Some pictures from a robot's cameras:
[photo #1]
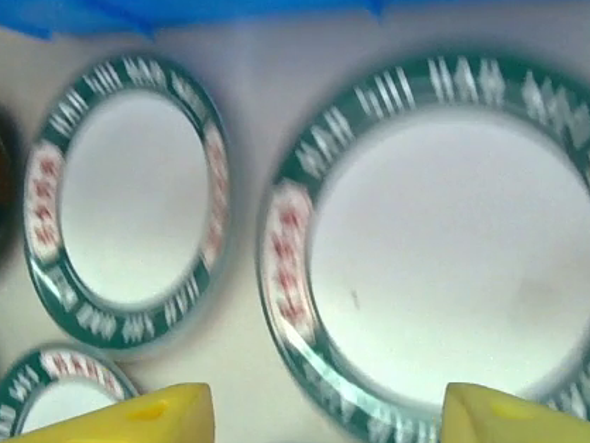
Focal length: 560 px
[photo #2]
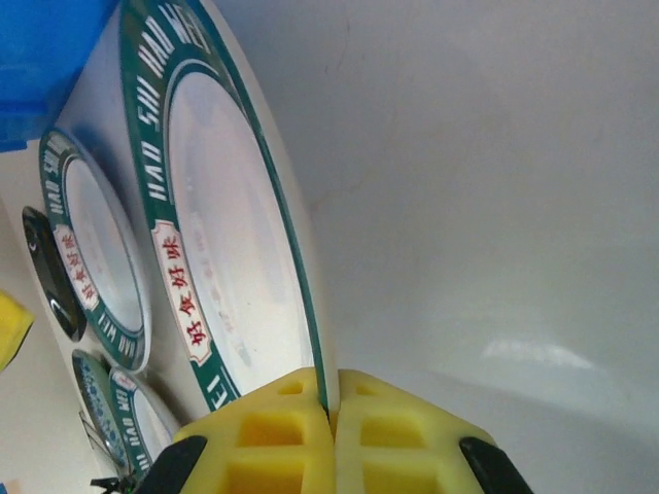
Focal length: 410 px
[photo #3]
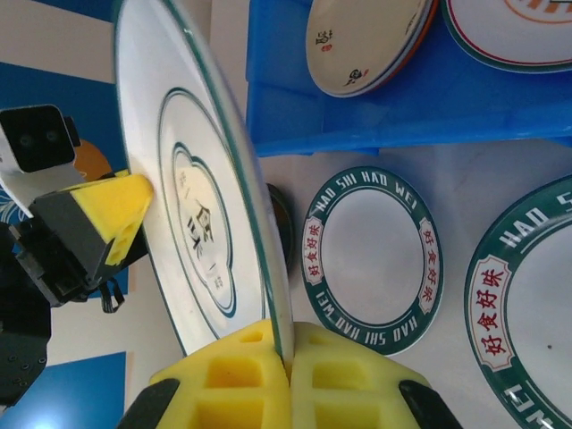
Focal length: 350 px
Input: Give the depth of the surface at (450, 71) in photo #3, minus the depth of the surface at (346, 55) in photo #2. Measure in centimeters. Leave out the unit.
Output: 16.9
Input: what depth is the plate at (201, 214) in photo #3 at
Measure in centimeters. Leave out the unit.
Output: 14.7
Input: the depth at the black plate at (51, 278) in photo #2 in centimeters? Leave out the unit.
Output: 43.5
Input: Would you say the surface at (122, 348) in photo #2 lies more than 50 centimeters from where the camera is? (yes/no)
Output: no
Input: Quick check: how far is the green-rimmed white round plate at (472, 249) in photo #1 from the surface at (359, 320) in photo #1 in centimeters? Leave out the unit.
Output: 6.3
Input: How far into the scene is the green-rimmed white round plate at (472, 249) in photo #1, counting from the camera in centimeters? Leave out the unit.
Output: 23.7
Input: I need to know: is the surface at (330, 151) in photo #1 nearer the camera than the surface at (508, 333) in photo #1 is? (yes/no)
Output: no
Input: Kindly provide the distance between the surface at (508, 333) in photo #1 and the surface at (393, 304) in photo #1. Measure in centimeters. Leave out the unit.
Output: 5.3
